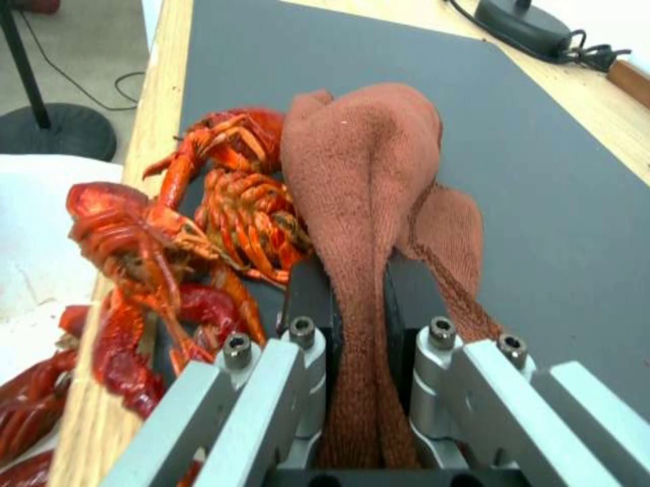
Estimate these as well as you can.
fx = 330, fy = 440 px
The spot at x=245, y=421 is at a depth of 6.4 cm.
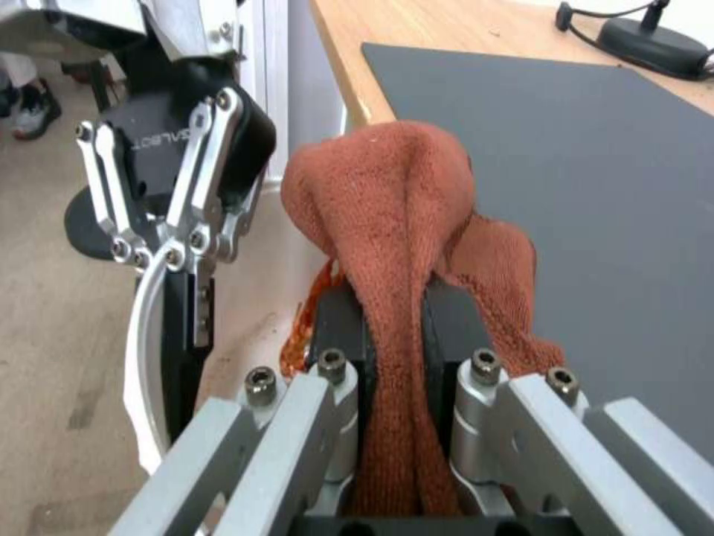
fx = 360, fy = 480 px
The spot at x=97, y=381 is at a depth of 94.3 cm.
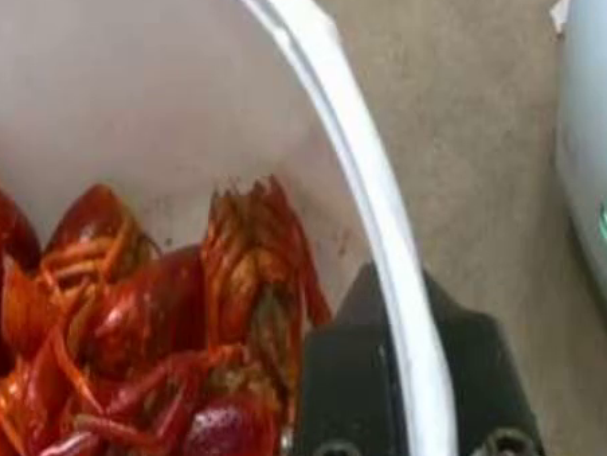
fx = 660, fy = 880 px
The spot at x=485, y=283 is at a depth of 83.9 cm.
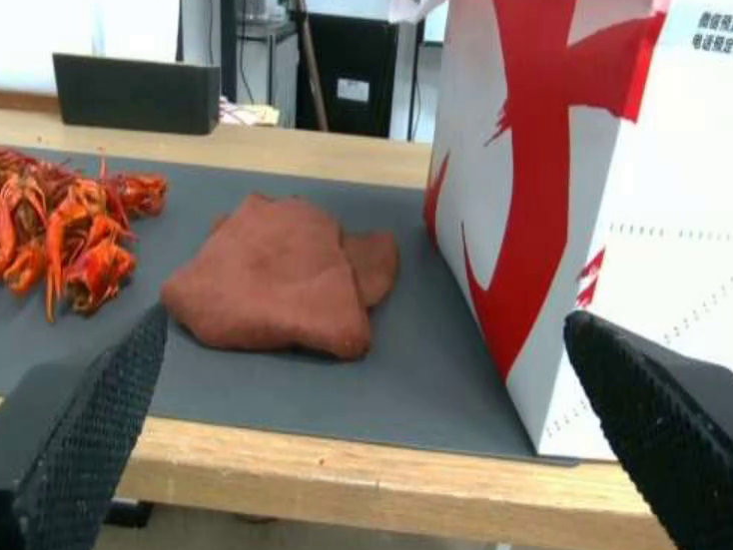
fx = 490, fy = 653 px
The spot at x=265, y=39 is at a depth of 181.7 cm.
